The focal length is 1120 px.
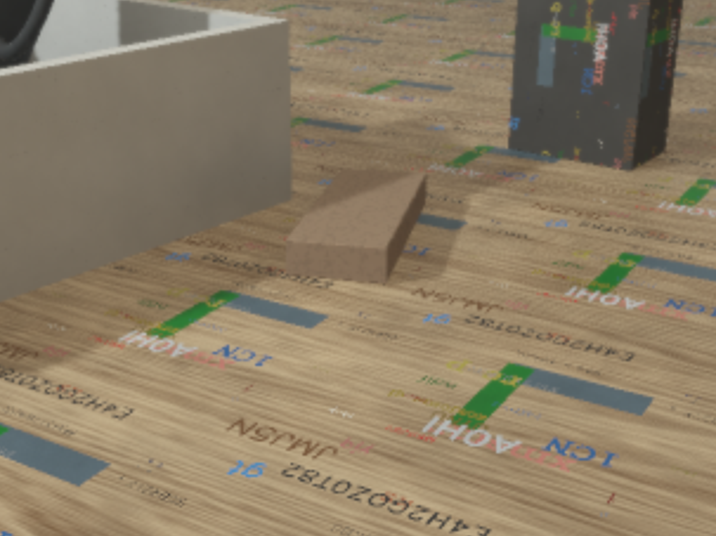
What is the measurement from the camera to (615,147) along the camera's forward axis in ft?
2.703

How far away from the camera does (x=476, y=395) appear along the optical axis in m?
0.506

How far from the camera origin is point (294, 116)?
0.967 m

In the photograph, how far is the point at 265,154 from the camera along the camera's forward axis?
2.391 feet

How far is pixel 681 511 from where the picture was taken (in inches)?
16.71

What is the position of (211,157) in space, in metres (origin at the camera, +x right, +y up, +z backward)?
(-0.091, 0.069, -0.692)

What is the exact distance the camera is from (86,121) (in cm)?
61.2

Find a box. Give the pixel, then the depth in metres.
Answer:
(358,227), 0.645 metres

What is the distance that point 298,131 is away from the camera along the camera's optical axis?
924 millimetres

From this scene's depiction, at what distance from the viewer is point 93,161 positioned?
62.2cm
